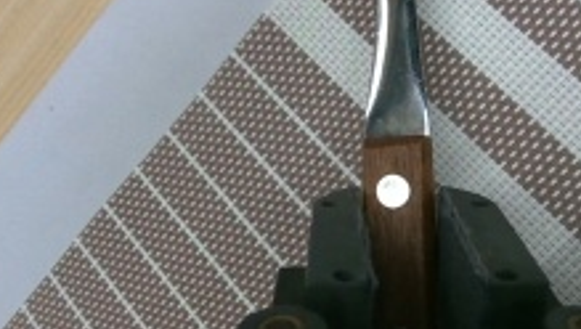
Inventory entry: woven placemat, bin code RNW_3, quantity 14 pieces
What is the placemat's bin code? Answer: RNW_3
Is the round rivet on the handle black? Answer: No, it's shiny white or silver.
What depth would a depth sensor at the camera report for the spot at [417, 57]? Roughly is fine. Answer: The spot at [417, 57] appears at a camera distance of 0.12 m.
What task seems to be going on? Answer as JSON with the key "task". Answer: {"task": "picking up or placing a wooden-handled utensil"}
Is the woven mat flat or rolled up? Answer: The woven mat is lying flat.
